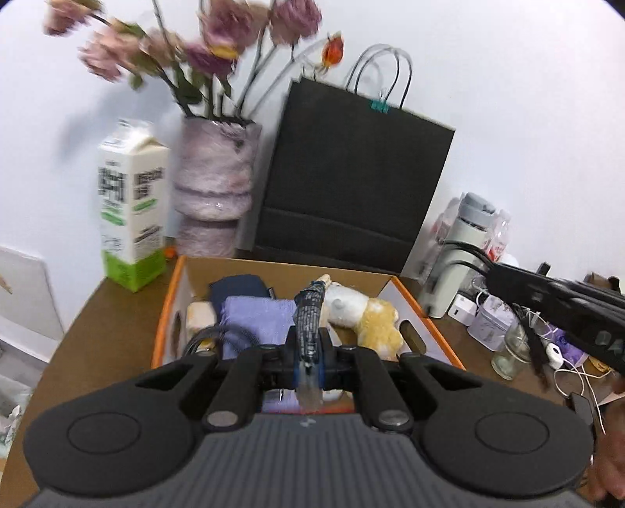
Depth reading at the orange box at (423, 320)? About 37.2 cm.
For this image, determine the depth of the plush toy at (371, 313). About 37.8 cm.
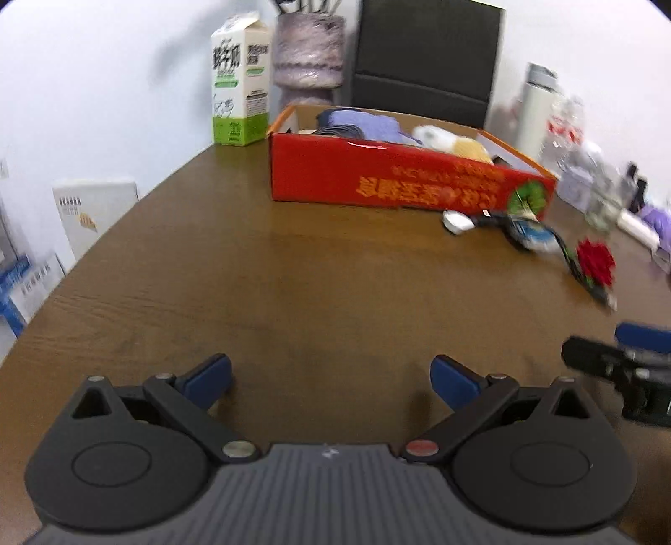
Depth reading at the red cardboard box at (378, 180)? About 28.8 cm.
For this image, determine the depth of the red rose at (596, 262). About 23.8 cm.
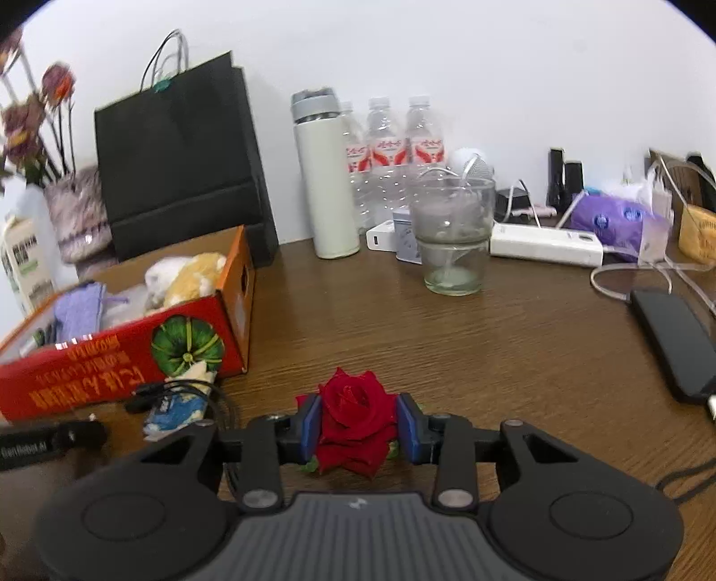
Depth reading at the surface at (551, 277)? About 31.6 cm.
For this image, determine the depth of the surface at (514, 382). About 19.8 cm.
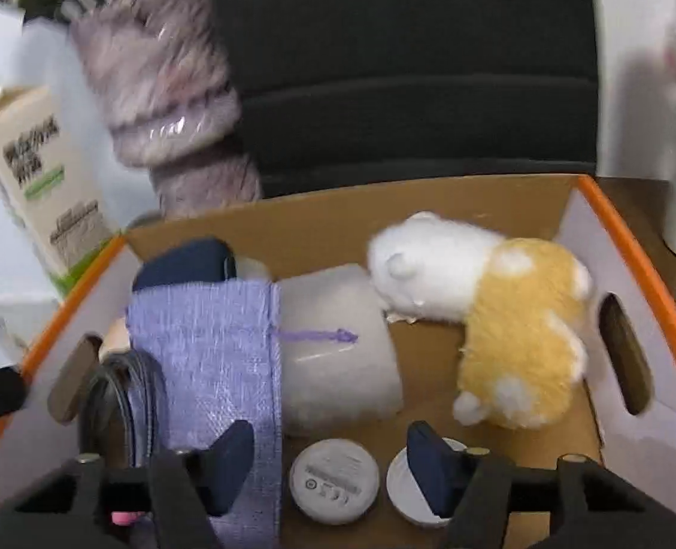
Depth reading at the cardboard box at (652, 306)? About 17.6 cm.
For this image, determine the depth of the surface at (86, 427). About 21.2 cm.
